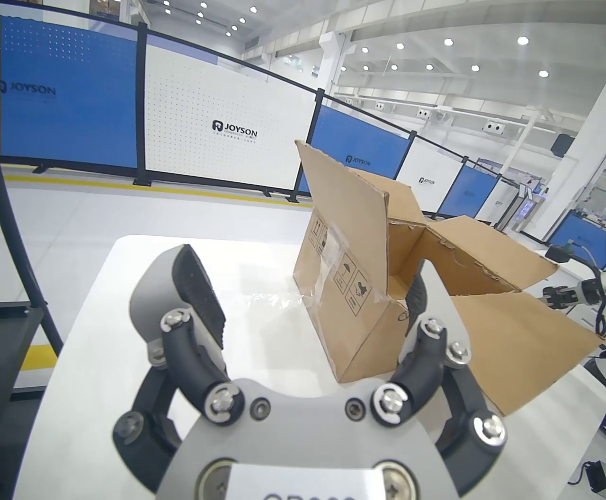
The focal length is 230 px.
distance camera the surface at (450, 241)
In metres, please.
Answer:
Approx. 0.48 m.
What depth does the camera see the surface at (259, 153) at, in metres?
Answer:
Approx. 2.24 m.
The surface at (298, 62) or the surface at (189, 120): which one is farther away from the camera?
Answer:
The surface at (298, 62).
